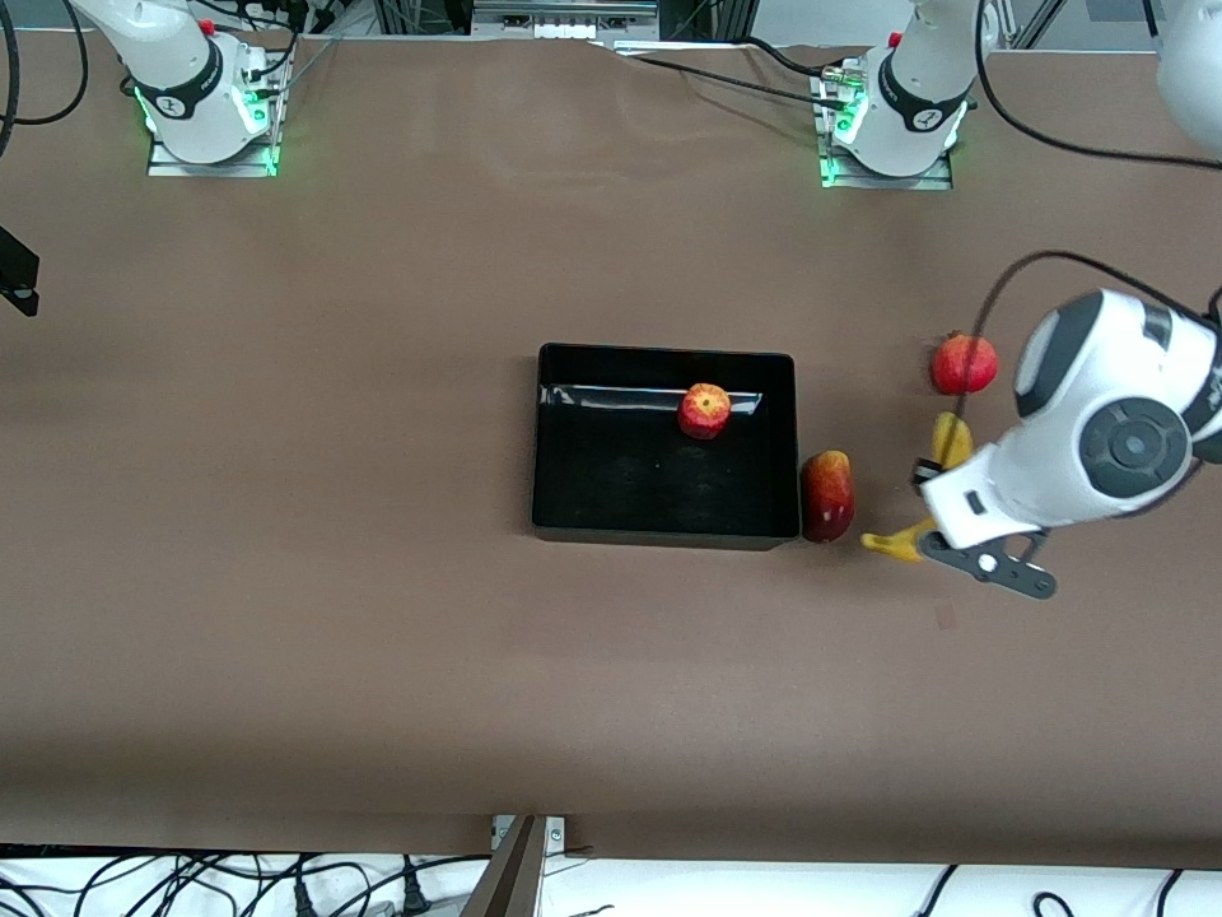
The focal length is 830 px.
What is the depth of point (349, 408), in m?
1.136
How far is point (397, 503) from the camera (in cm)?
109.3
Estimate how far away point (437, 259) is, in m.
1.213
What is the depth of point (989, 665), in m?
1.027
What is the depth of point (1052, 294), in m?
1.189
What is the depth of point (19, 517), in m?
1.084
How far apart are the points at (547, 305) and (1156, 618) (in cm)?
88.5
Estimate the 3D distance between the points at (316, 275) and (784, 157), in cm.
72.7
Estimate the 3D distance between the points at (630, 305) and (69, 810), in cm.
95.3
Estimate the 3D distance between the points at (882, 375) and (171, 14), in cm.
104.9
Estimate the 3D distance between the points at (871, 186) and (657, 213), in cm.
32.6
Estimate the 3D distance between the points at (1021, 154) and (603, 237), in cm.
65.8
